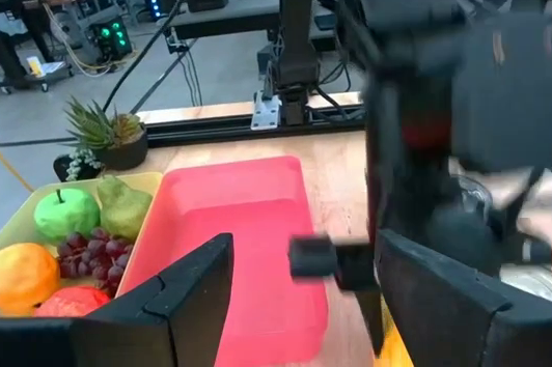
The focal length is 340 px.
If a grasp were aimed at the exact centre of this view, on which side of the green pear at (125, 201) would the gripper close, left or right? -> right
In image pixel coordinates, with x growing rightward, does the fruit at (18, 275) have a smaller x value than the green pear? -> yes
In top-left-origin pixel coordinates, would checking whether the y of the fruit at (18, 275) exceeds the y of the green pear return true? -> yes
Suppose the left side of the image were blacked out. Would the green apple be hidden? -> yes
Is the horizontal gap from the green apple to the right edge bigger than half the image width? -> yes
